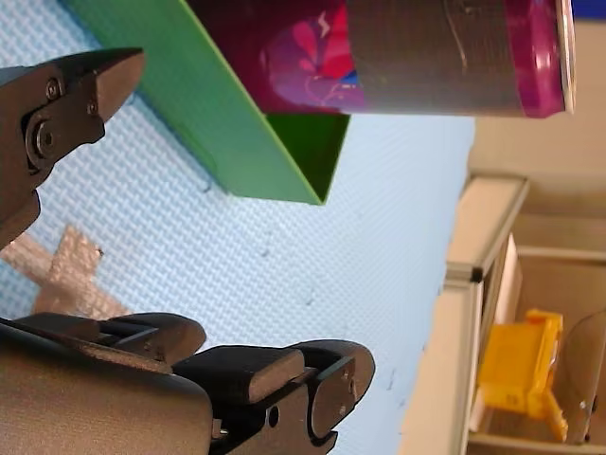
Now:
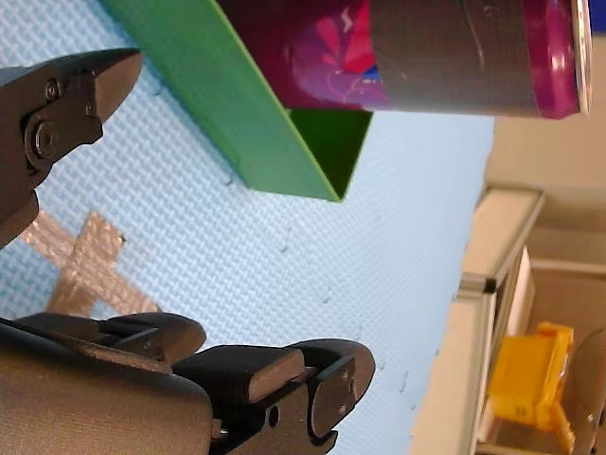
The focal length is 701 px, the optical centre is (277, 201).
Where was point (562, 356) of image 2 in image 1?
[552, 344]
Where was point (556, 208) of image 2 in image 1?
[541, 194]
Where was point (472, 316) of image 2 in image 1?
[459, 305]
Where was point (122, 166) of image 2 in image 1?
[97, 179]
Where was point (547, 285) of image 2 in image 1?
[535, 273]
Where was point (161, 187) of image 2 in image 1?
[138, 197]
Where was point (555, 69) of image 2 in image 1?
[539, 69]
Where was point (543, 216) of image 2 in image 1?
[529, 203]
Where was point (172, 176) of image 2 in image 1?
[149, 186]
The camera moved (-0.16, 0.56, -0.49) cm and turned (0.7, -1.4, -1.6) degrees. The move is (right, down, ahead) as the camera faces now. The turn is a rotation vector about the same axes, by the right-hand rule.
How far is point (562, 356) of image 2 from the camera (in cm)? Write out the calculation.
Same point in image 1: (552, 344)
Lens distortion: too large to triangulate
Depth by eye ~ 135.0 cm
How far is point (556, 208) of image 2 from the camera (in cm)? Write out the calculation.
Same point in image 1: (541, 194)
Lens distortion: too large to triangulate
Depth by eye ~ 177.3 cm
